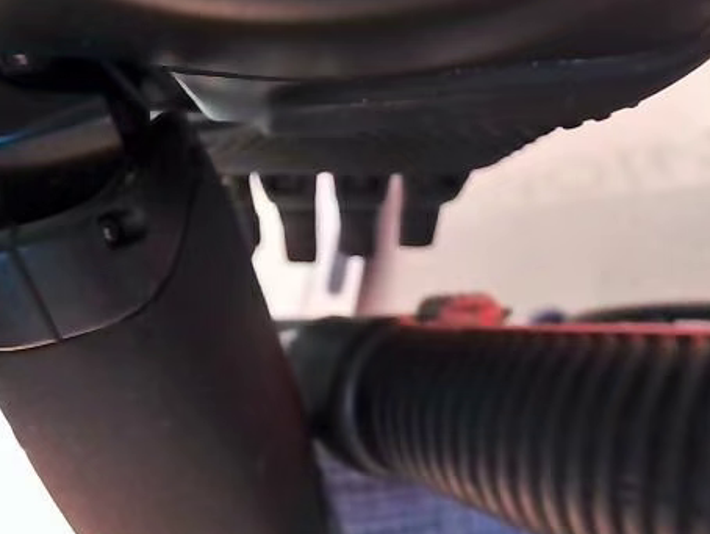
Operator: closer to camera: the point at <541, 517> or the point at <27, 226>?
Robot: point at <27, 226>
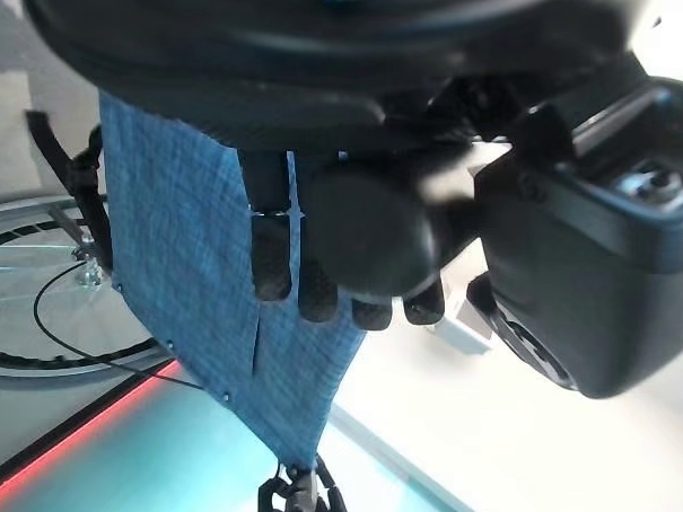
Operator: closer to camera: the point at <217, 109> or the point at <220, 305>?
Robot: point at <217, 109>
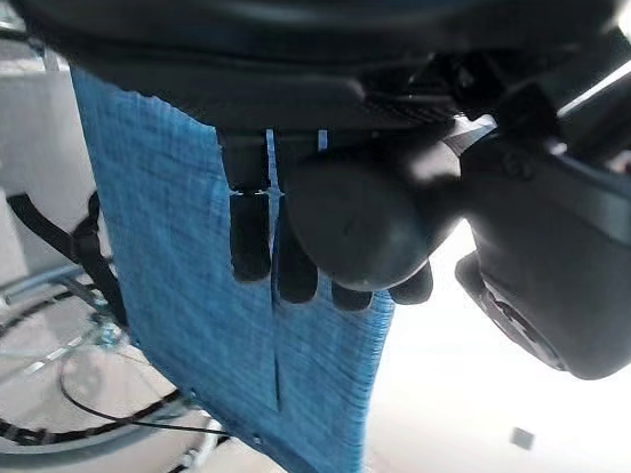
Operator: closer to camera: the point at <380, 22> or the point at <225, 333>?
Robot: point at <380, 22>
